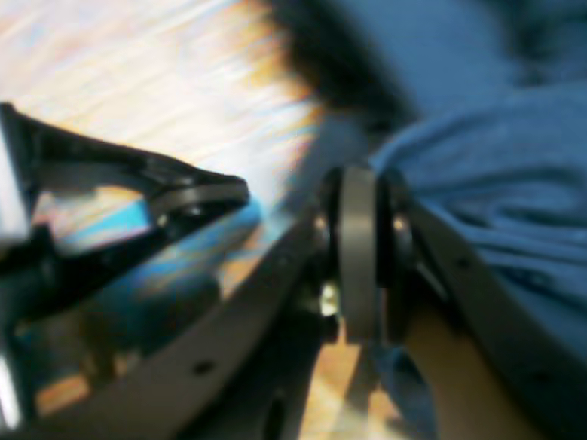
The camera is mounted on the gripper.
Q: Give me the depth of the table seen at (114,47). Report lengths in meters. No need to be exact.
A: 0.25 meters.
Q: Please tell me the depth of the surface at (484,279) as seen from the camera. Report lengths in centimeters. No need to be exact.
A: 7 centimeters.
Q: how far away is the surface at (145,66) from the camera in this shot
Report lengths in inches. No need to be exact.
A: 10 inches.
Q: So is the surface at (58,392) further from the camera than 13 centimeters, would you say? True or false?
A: True.
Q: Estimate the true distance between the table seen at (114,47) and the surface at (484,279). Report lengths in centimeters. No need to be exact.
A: 25 centimeters.
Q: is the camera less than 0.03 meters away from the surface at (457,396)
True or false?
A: False.
